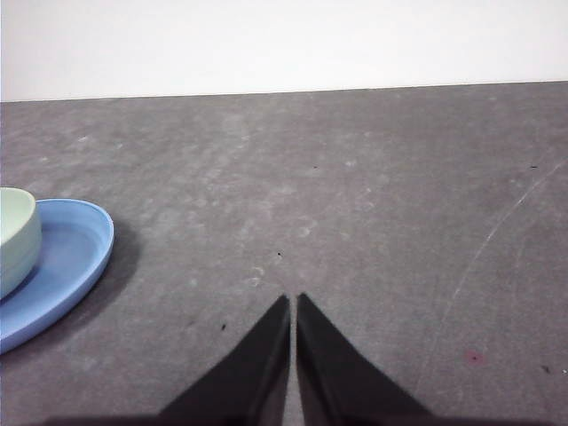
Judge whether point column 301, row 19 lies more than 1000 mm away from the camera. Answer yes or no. no
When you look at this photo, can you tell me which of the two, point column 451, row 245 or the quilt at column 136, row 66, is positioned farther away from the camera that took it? This image doesn't seem to have a quilt in it.
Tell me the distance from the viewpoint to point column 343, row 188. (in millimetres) 419 mm
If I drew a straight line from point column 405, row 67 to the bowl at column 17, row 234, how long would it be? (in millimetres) 594 mm
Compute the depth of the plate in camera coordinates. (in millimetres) 342 mm
